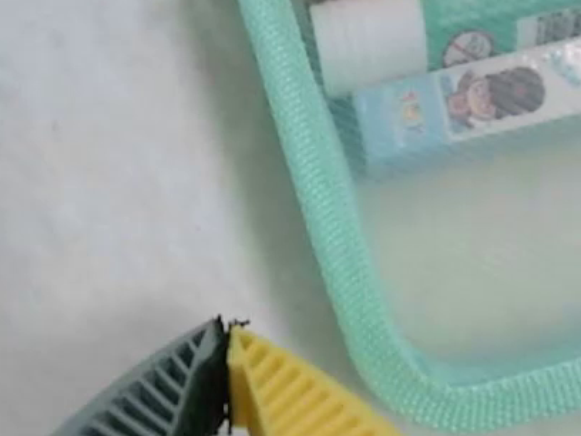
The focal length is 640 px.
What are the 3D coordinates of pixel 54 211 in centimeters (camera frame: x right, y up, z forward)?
(-5.9, 0.2, 15.9)

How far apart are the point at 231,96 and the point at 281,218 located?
1.30 inches

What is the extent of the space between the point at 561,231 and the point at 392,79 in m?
0.050

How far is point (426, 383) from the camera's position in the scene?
0.439 feet

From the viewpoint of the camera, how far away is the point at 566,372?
12.8 centimetres

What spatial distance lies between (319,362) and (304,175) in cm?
4.2

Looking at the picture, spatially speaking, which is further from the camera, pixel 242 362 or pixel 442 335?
pixel 442 335

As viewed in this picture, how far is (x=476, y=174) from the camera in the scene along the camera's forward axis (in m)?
0.147

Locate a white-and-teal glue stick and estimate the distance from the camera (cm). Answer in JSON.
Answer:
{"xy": [497, 12], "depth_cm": 13.1}

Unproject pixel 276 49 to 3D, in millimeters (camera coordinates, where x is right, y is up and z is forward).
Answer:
(-3, 37, 143)

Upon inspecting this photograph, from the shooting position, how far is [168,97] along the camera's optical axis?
0.160 meters

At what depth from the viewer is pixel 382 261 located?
0.481ft

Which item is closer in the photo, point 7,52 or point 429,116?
point 429,116

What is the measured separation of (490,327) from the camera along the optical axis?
0.464 feet

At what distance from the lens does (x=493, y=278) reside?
0.143 meters

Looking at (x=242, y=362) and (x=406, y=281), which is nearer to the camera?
(x=242, y=362)

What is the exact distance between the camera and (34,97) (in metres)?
0.165

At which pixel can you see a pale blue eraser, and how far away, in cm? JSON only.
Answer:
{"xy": [513, 97], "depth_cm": 13.3}

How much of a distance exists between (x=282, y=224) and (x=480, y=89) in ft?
0.171
